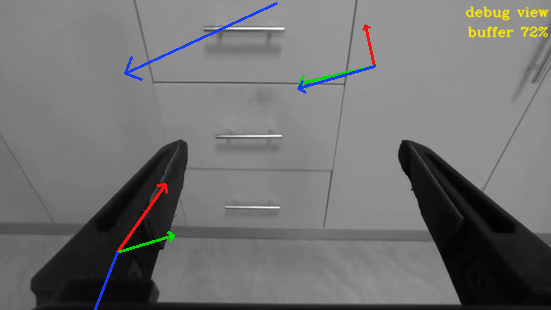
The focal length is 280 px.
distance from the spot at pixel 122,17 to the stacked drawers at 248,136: 33 cm.
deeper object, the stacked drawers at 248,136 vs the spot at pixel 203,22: The stacked drawers at 248,136.
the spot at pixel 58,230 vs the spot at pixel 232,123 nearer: The spot at pixel 232,123.
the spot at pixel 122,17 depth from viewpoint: 51 cm.
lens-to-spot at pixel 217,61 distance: 56 cm.
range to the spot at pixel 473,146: 66 cm.
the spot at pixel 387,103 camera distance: 60 cm.
